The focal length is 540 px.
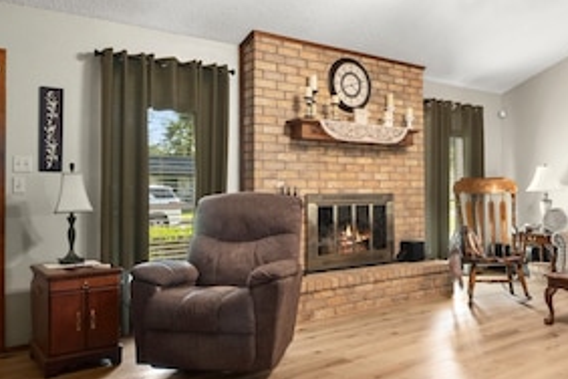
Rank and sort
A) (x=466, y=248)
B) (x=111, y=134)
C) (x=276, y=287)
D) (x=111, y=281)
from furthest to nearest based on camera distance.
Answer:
(x=466, y=248) > (x=111, y=134) > (x=111, y=281) > (x=276, y=287)

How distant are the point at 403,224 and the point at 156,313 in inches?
118

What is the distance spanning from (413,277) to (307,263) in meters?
0.99

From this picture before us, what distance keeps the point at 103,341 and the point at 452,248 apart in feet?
10.4

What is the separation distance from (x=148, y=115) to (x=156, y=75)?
302mm

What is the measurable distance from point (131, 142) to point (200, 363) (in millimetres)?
1794

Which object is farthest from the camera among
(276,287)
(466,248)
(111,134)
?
(466,248)

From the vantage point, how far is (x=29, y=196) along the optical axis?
384 centimetres

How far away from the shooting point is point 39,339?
3345mm

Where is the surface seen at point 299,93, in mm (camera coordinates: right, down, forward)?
(162, -809, 4654)

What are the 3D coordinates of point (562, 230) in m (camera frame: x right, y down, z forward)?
(3.06, 0.46, 5.51)

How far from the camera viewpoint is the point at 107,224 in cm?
397

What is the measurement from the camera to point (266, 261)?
10.9ft

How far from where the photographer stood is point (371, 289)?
4483mm

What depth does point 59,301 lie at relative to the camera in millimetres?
3187

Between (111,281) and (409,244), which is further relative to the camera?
(409,244)

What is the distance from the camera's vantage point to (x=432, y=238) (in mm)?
5675

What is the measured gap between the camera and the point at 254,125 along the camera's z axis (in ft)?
14.5

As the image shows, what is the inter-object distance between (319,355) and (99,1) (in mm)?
2721

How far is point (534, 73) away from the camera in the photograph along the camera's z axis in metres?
6.13

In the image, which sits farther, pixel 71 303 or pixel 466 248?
pixel 466 248

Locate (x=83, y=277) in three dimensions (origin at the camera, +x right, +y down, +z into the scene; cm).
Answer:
(-110, 50, 327)

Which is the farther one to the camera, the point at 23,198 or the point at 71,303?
the point at 23,198
